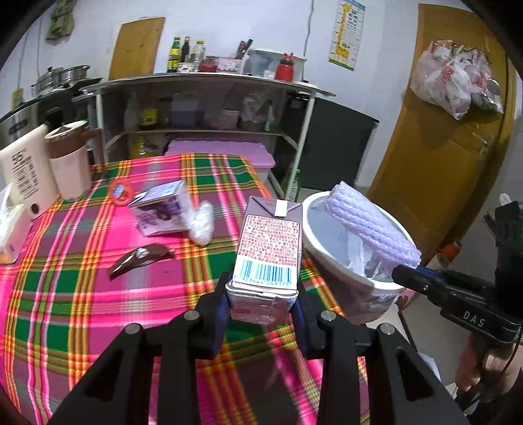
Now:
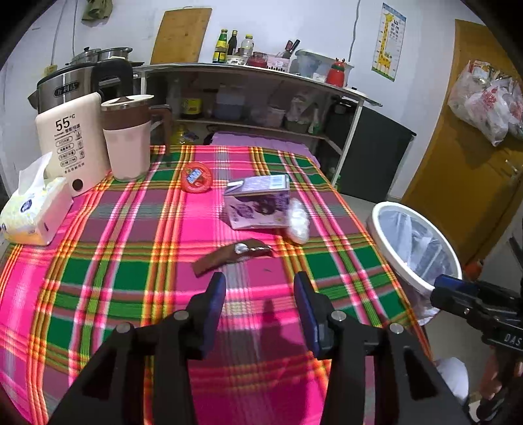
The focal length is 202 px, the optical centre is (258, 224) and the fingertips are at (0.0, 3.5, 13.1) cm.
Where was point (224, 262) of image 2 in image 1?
[130, 267]
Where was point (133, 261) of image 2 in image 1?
[69, 269]
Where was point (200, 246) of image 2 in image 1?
[117, 254]
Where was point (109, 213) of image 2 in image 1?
[57, 231]
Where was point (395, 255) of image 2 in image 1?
[319, 247]
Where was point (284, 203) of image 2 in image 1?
[175, 208]
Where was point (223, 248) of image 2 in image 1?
[128, 254]
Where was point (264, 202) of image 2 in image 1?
[159, 209]
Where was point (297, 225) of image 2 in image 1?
[197, 227]
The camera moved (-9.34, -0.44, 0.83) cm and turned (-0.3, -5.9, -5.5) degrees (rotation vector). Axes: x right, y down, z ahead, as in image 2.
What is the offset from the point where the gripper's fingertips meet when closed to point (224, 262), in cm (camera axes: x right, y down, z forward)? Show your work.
In image 1: (130, 267)
Lens distortion: too large to triangulate
Depth: about 20.2 cm
Right of the camera = (x - centre x) * depth / focal length = (224 - 258) * 20.2 / 202 = -3.4 cm
Down from the camera = (y - centre y) * depth / focal length = (262 - 224) * 20.2 / 202 = 3.8 cm
Offset = (right, down, depth) - fingertips = (-3.4, 3.8, 20.2) - (0.0, 3.5, 13.1) = (-3.4, 0.3, 7.1) cm
Between the fingers? no
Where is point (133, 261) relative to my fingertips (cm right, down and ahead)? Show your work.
In image 1: (69, 269)
Lens distortion: too large to triangulate
Depth: about 18.0 cm
Right of the camera: about -13.1 cm
Down from the camera: about 3.8 cm
Offset = (right, down, depth) - fingertips = (-13.1, 3.8, 18.0) - (0.0, 3.5, 13.1) = (-13.1, 0.3, 4.9) cm
Between the fingers? no
